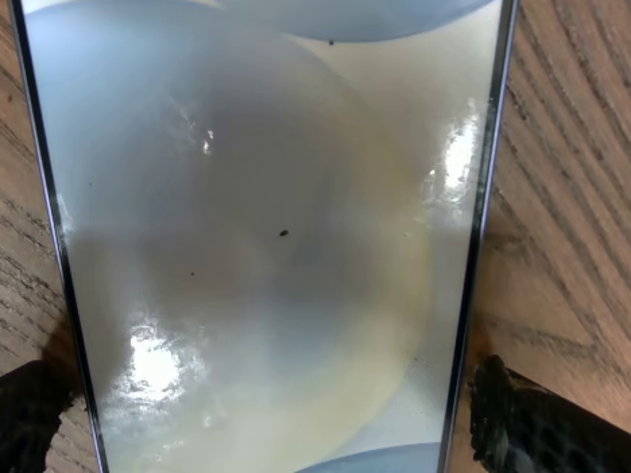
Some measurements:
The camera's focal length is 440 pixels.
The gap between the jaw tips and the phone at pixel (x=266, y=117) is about 5.7 cm.
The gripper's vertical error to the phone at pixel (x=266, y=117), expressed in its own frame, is 5.6 cm up.
